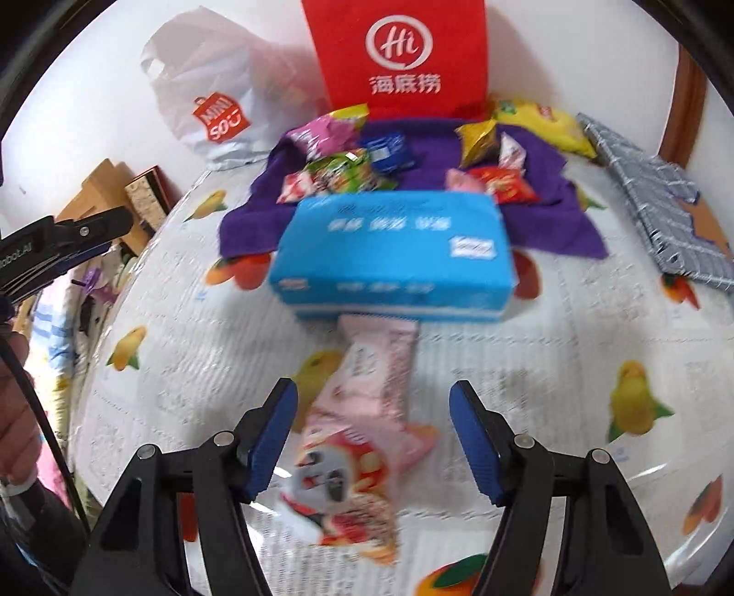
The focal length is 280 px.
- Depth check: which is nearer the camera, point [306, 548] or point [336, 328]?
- Going with point [306, 548].
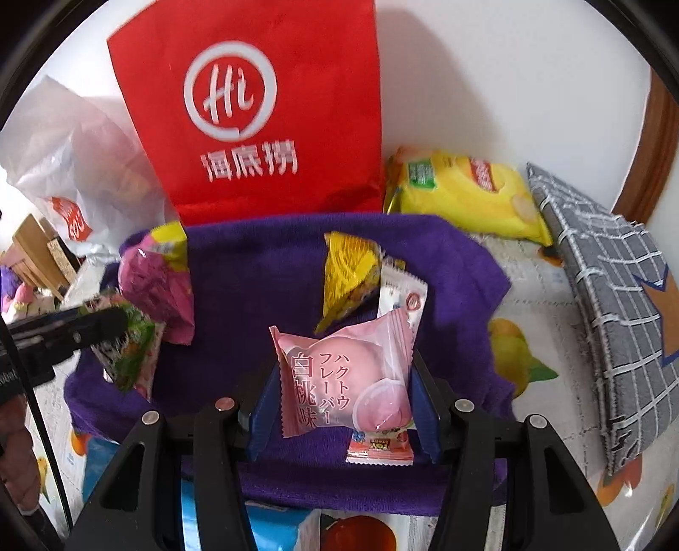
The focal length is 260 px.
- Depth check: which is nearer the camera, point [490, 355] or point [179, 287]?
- Going with point [490, 355].
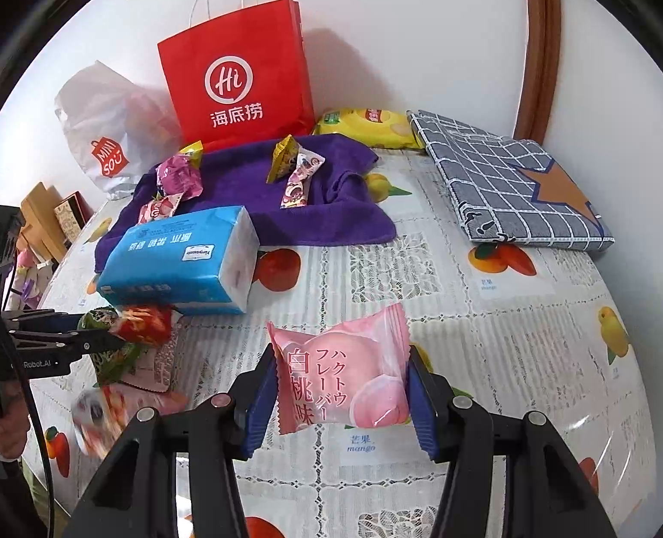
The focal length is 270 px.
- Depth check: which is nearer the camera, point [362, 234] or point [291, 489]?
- Going with point [291, 489].
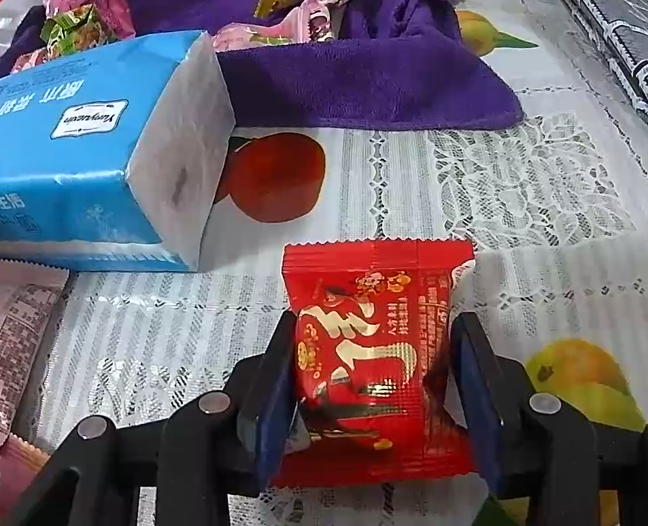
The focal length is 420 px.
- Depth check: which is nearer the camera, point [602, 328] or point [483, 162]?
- Going with point [602, 328].
